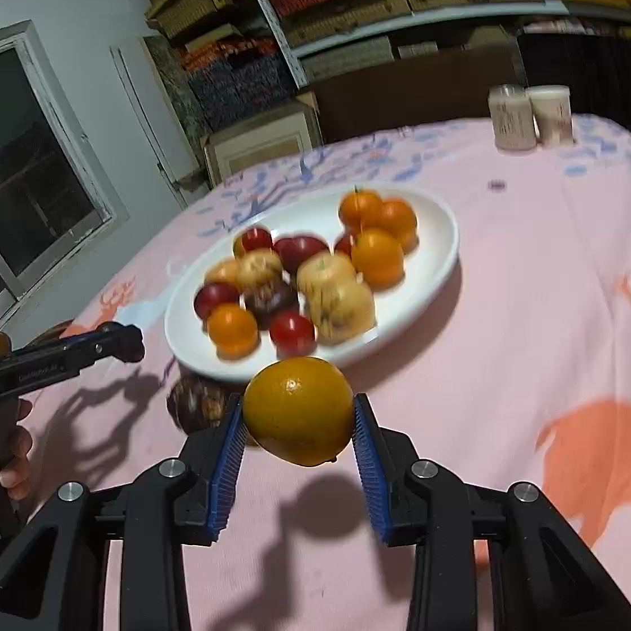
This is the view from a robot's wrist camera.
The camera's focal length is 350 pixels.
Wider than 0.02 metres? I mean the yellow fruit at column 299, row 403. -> yes
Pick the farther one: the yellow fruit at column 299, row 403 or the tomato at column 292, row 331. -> The tomato is the farther one.
